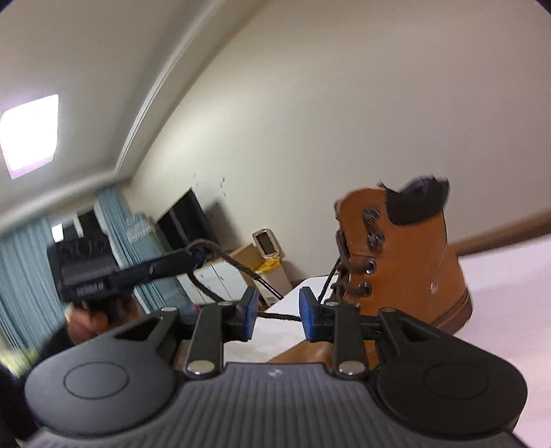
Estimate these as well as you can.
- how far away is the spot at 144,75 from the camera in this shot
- I'd say 7.1ft.
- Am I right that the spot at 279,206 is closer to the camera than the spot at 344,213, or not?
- no
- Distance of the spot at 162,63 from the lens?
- Its depth is about 7.0ft.
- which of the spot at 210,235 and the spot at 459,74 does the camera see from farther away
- I think the spot at 210,235.
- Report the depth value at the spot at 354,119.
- Close to 5.1ft.
